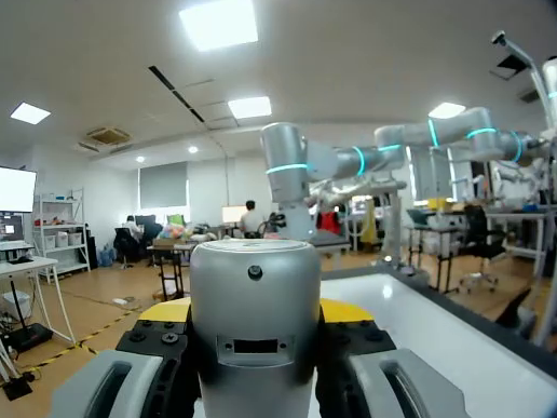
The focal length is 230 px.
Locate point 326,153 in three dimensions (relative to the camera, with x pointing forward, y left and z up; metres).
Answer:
(0.574, -0.126, 0.142)

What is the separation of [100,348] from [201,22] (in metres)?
2.79

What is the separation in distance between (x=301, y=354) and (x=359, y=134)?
202.63 inches

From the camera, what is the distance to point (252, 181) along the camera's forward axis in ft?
16.43

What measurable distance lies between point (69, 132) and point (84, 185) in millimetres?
1579

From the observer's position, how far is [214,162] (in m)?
4.98

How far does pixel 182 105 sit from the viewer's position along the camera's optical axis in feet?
9.32

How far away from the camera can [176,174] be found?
4921 millimetres

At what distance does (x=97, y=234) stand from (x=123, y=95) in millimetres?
3465

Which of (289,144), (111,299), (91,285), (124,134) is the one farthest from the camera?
(124,134)

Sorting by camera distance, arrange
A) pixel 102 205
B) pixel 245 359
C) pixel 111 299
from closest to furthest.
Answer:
pixel 245 359 → pixel 111 299 → pixel 102 205

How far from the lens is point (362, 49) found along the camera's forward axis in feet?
6.30

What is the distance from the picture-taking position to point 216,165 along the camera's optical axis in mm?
4981

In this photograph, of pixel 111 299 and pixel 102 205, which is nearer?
pixel 111 299

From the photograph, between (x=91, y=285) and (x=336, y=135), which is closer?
(x=91, y=285)

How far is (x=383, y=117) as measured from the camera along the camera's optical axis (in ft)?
12.50

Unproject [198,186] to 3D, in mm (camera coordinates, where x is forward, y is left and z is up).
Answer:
(4942, 1815, 510)

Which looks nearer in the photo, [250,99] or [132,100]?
[132,100]

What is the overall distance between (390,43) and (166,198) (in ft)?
16.98

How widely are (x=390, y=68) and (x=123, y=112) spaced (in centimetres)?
373.0

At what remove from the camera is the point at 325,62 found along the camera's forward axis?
2.21m

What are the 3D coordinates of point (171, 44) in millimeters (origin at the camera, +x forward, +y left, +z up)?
(1571, 983, 1557)

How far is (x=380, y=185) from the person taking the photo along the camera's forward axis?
1971 millimetres
